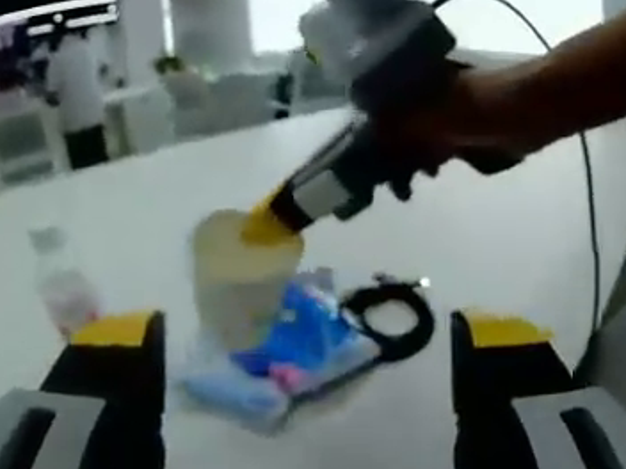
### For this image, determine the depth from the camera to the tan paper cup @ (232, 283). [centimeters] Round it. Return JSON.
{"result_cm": 23}

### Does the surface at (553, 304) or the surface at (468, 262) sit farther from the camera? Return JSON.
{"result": "surface at (468, 262)"}

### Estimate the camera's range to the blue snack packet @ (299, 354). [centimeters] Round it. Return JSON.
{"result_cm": 34}

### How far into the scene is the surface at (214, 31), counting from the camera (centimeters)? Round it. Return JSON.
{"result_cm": 495}

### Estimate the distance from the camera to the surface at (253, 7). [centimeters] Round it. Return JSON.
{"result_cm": 416}

